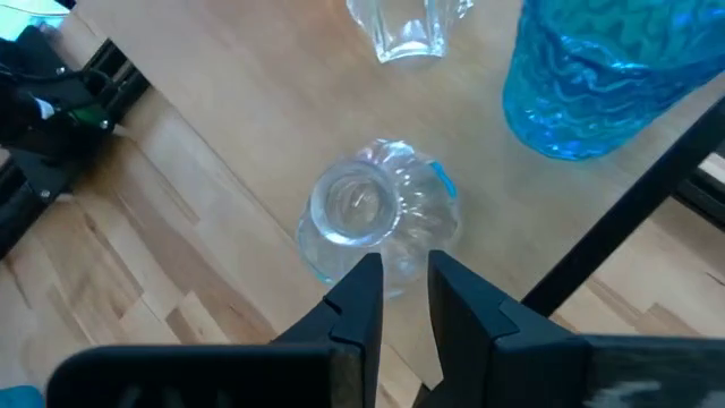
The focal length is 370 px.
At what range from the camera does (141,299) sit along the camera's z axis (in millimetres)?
394

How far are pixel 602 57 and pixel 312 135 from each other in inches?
5.65

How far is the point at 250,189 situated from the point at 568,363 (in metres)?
0.195

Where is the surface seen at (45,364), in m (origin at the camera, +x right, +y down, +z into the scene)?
(-0.367, 0.181, 0.413)

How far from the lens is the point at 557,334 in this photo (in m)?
0.062

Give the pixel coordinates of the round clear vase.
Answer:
[380, 221]

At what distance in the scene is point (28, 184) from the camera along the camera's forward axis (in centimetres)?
42.3

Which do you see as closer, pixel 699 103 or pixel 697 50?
pixel 697 50

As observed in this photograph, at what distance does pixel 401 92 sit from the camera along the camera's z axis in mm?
197

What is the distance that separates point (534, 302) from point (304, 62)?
173 millimetres

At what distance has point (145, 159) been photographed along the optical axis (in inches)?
16.55

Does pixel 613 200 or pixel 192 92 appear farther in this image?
pixel 192 92

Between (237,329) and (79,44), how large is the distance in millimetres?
420

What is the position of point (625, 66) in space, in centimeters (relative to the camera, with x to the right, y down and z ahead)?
(6.9, -3.7, 9.8)

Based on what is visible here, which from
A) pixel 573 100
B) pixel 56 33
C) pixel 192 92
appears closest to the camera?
pixel 573 100

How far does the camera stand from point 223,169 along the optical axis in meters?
0.391

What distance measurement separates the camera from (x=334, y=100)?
206 millimetres

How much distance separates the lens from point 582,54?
0.100 meters
